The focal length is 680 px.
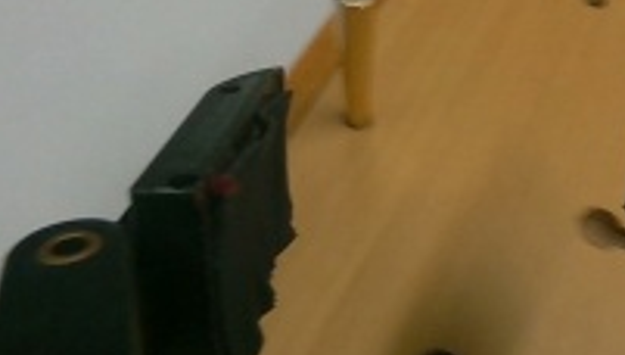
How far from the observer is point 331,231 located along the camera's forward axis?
0.460ft

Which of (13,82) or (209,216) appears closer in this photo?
(209,216)

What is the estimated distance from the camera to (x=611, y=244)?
0.137 m

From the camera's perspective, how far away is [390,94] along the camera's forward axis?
0.514ft

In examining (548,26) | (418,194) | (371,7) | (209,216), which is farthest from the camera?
(548,26)

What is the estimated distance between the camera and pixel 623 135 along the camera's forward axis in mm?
150

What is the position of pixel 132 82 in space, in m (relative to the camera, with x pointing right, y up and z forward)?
(-0.047, 0.026, 0.185)

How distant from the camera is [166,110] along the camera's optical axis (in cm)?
18.1

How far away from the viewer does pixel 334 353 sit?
0.128 metres

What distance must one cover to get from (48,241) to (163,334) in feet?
0.051

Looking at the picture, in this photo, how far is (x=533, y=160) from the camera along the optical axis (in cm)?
14.7

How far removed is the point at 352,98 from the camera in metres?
0.143

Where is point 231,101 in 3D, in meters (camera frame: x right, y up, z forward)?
(-0.010, 0.010, 0.089)

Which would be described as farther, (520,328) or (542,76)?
(542,76)

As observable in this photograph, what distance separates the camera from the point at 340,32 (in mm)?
126

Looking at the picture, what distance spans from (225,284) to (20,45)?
142 millimetres

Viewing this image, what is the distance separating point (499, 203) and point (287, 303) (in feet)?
0.159

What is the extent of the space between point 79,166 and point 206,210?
0.358 feet

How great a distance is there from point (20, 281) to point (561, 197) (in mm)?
110

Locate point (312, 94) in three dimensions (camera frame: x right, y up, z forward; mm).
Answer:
(0, 19, 157)

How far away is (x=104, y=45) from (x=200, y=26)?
0.086ft

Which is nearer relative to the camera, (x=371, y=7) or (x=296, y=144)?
(x=371, y=7)

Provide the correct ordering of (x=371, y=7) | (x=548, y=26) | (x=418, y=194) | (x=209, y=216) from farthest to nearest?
(x=548, y=26)
(x=418, y=194)
(x=371, y=7)
(x=209, y=216)
